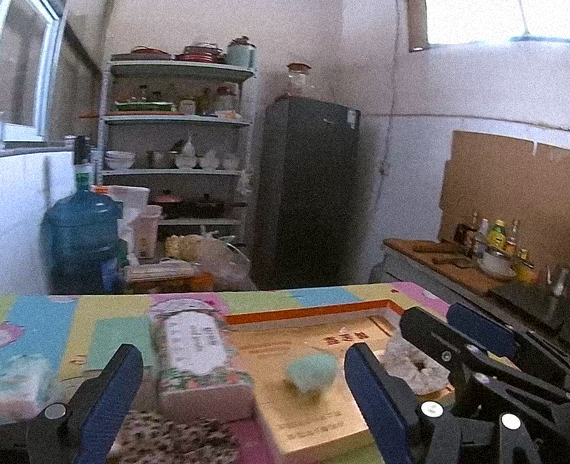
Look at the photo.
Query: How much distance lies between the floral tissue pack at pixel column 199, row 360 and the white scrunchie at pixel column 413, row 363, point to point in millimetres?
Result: 284mm.
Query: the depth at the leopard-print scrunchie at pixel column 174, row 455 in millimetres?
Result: 182mm.
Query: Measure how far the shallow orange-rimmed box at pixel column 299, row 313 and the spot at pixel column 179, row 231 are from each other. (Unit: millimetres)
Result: 1831mm.
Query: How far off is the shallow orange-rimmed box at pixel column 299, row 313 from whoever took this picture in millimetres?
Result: 438mm.
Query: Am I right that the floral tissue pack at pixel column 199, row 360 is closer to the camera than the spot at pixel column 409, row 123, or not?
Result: Yes.
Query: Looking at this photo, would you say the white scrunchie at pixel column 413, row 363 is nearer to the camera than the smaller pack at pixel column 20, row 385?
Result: No.
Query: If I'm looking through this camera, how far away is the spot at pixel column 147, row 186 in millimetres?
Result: 2026mm.
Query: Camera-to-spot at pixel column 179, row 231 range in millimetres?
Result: 2094mm.
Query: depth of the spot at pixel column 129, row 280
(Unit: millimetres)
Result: 940mm.
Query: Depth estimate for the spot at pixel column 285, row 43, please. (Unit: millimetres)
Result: 2269mm.
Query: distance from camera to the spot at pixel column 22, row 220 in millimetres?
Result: 601mm.
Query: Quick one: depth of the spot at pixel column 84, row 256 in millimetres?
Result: 848mm.
